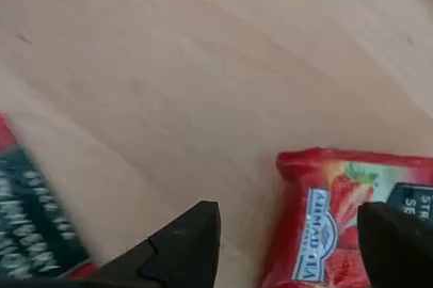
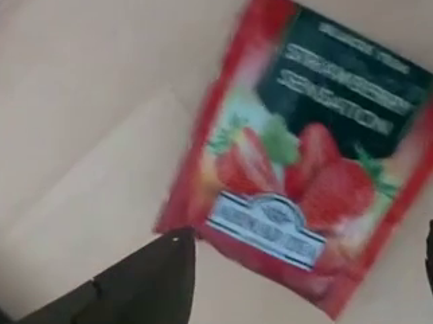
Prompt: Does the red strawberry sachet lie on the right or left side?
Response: Right

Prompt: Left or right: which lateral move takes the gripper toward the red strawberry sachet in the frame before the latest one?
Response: Right

